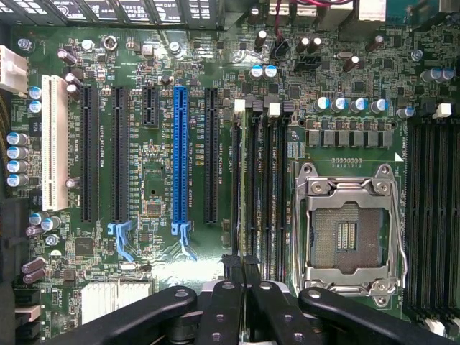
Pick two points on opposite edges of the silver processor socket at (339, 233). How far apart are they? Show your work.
Physical span ≈ 7.6 cm
Edge pixels: (292, 233), (401, 235)
Span in the image = √((401 − 292)² + (235 − 233)²) = 109 px
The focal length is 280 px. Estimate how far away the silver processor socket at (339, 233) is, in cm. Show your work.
Distance = focal length × physical span ÷ span in the image = 280 × 7.6 ÷ 109 = 19.5 cm
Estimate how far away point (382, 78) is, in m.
0.20
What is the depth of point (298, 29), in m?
0.20
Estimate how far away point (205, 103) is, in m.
0.19
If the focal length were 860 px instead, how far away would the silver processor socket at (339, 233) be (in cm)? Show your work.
Distance = focal length × physical span ÷ span in the image = 860 × 7.6 ÷ 109 = 60.0 cm
